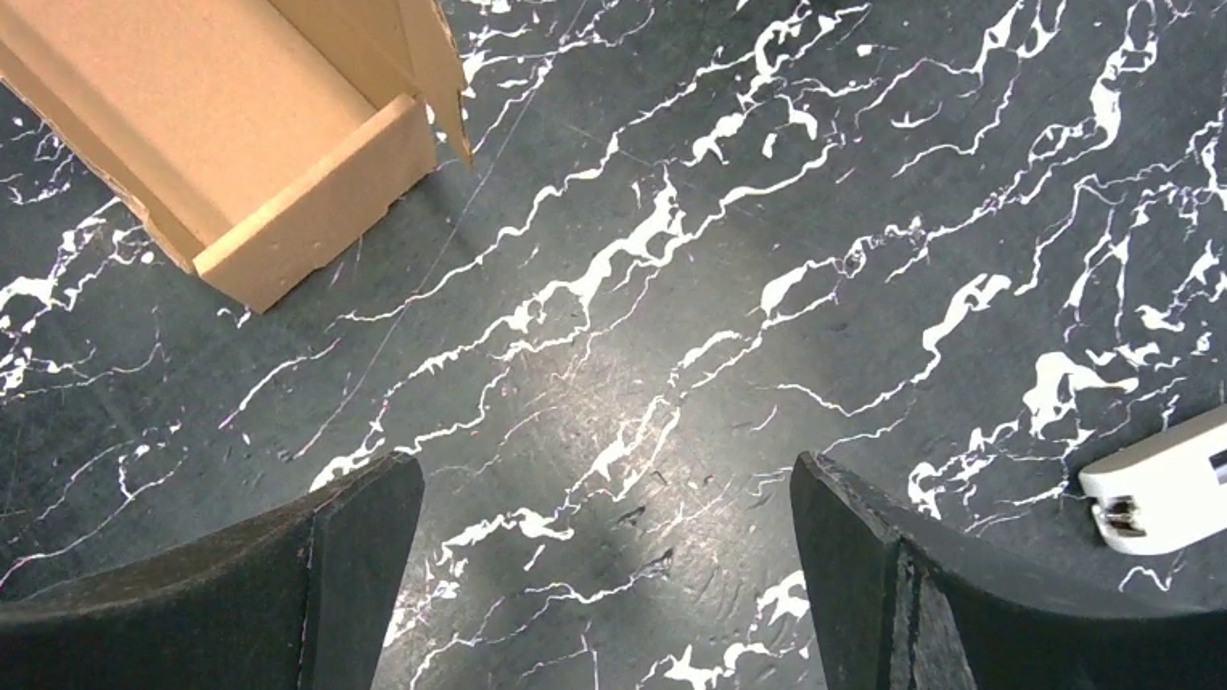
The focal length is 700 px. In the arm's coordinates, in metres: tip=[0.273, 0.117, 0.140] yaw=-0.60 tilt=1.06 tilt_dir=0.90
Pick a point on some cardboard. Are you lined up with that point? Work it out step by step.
Cardboard: pixel (237, 100)
Where the gripper would land, going straight down: (575, 488)
Error right in the image ≈ -0.135 m
Error up in the image ≈ 0.153 m
Image right, in the arm's axes = (cos(yaw), sin(yaw)) = (cos(-0.60), sin(-0.60)) = (0.825, -0.565)
Image up, in the arm's axes = (-sin(yaw), cos(yaw)) = (0.565, 0.825)
Move = error right × image right + error up × image up = -0.135 × (0.825, -0.565) + 0.153 × (0.565, 0.825) = (-0.025, 0.203) m
Target = tip + move = (0.273, 0.117) + (-0.025, 0.203) = (0.248, 0.320) m
Length of the move = √((-0.025)² + 0.203²) = 0.205 m
Lined up (within 0.02 m)? 0.205 ≥ 0.02, so no
